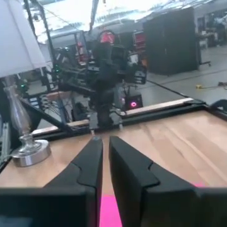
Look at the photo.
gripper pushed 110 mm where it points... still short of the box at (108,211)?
Yes
